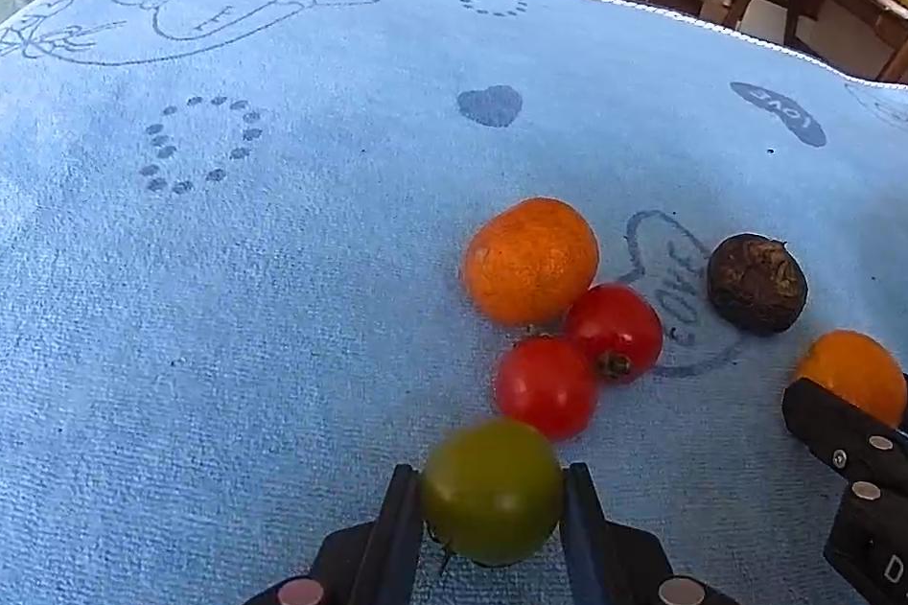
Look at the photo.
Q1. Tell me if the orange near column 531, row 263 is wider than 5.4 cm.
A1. no

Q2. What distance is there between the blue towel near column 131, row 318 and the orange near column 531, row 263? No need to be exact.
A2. 12 cm

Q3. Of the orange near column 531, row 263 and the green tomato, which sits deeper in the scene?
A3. the orange

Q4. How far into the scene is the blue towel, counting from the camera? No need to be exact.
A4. 15 cm

